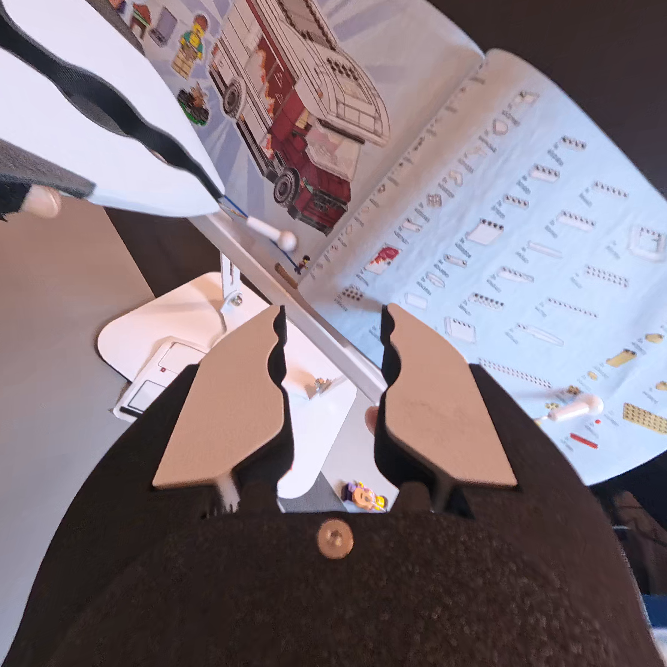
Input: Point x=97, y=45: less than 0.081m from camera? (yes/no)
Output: No.
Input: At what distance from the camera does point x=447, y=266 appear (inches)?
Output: Maybe 5.2in.
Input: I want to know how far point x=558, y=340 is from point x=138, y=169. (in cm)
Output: About 19.0cm, straight-line.
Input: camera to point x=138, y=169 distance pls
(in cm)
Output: The depth is 11.7cm.
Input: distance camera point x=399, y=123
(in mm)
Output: The depth is 131mm.
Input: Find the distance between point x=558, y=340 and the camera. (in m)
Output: Maybe 0.134m.
